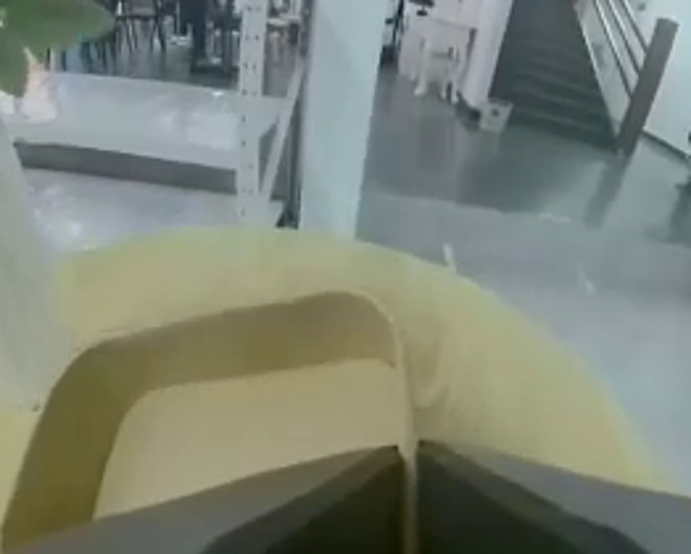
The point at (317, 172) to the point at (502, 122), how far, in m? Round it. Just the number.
2.1
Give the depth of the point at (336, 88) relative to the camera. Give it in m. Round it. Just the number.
1.2
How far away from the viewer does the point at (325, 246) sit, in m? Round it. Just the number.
0.4
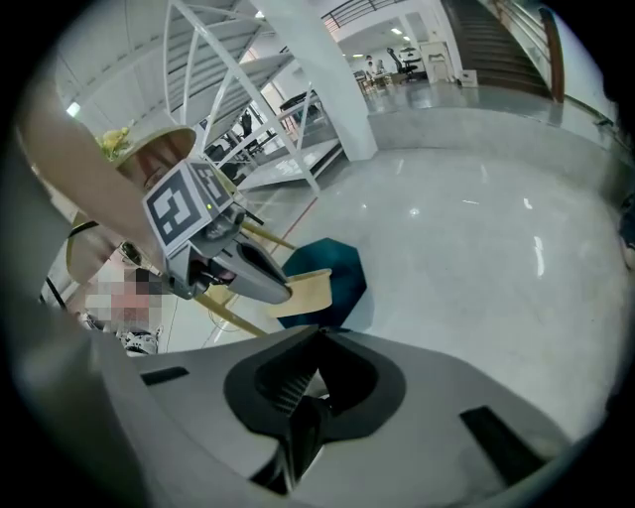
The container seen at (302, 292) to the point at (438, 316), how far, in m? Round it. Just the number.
0.5
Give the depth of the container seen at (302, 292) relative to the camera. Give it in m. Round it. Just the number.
0.2
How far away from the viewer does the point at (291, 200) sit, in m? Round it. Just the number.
1.3
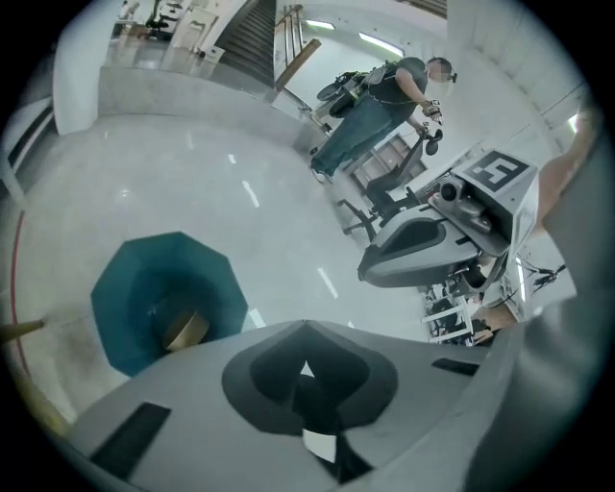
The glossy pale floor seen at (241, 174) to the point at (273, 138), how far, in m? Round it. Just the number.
0.8
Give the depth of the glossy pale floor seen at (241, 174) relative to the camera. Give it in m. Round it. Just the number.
0.8
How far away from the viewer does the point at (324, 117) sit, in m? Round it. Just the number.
2.4
